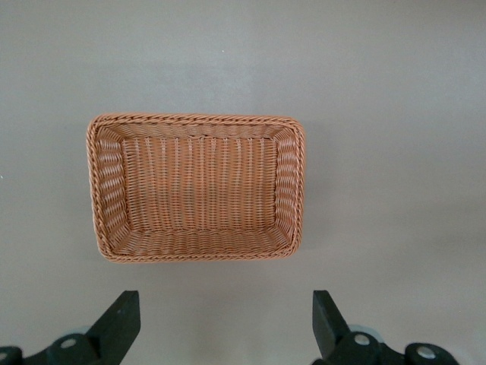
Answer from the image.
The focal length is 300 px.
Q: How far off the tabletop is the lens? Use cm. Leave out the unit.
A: 53.3
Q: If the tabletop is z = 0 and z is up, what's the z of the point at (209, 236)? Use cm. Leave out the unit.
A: 1.9
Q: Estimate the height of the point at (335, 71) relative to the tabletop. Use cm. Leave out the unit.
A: 0.0
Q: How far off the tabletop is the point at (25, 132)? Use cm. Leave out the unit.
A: 0.0
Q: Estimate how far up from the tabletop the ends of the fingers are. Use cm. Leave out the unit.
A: 38.3
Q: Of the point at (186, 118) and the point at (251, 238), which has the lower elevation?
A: point at (251, 238)
